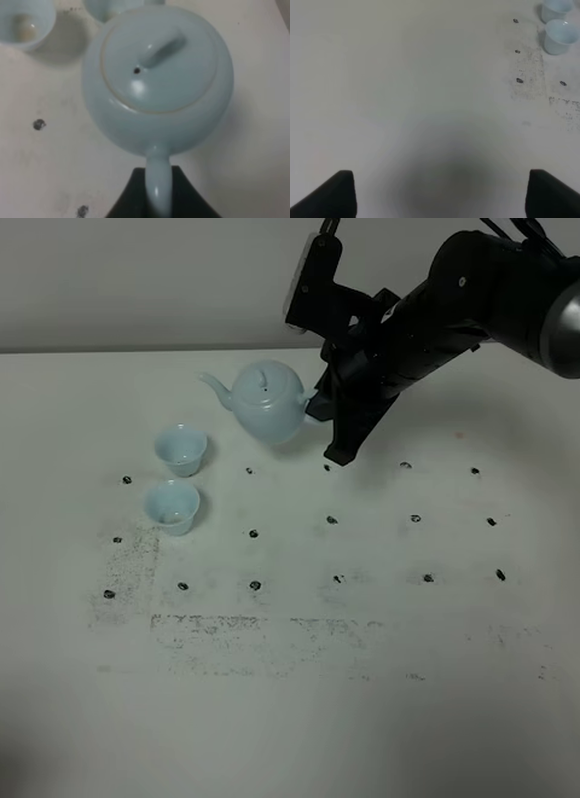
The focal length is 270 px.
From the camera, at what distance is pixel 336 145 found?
1.171 ft

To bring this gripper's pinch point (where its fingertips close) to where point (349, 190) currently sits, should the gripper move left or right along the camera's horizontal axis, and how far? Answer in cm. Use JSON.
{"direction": "left", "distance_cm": 3.9}

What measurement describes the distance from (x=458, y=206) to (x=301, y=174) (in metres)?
0.193

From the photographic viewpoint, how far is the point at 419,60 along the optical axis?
0.450 m

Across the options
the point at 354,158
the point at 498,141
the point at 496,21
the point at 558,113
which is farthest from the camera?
the point at 496,21

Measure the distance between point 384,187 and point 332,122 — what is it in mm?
117

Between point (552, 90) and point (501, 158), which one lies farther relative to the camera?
point (552, 90)

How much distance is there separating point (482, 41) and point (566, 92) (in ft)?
0.535

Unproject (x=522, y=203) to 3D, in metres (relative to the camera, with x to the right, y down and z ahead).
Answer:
(0.104, 0.114, 0.340)

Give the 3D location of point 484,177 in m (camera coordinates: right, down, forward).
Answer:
(0.061, 0.085, 0.354)

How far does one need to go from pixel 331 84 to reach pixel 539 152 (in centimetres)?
31.2

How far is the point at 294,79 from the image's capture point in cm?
40.5

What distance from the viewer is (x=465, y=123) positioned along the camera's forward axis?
39.4cm

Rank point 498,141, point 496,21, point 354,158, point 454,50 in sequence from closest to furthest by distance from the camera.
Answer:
point 354,158 < point 498,141 < point 454,50 < point 496,21

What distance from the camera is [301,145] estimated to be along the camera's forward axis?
1.157ft

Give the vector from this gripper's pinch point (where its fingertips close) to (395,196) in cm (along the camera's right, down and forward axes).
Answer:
(-5.4, 7.2, 20.7)

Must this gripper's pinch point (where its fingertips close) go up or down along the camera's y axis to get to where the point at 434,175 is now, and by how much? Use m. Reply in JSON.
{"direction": "down", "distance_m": 0.051}

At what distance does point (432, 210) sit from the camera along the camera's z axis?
0.327m

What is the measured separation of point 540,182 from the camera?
11.0cm

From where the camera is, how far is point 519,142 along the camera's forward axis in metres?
0.387

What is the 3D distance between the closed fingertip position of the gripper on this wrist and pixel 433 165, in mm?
235

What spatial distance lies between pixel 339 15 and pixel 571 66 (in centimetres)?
41.1

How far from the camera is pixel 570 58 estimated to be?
48.7cm

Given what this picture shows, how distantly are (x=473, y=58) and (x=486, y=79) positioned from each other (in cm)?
4.7

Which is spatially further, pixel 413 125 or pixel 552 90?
pixel 552 90

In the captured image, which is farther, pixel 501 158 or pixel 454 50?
pixel 454 50

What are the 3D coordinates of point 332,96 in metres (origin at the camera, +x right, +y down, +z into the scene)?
(-0.151, -0.020, 0.396)
